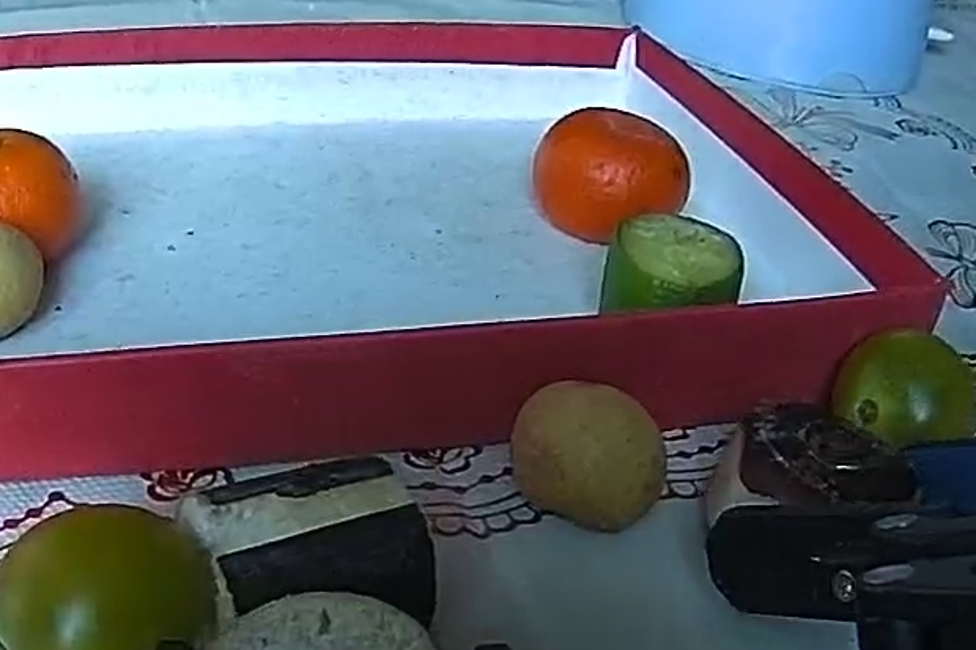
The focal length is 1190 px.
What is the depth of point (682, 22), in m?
0.497
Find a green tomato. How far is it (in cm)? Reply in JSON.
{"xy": [95, 587], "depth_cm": 17.0}
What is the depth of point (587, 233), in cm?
32.2
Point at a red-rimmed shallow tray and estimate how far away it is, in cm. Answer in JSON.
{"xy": [314, 260], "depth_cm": 31.2}
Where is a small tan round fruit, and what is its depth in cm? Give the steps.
Location: (584, 444)
Endpoints: (512, 456), (665, 456)
Size in the image = 665 - 512 = 153 px
Actual size ≈ 3.0 cm
Depth = focal length · actual size / size in the image = 1190 · 3.0 / 153 = 23.3 cm
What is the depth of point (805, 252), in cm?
30.9
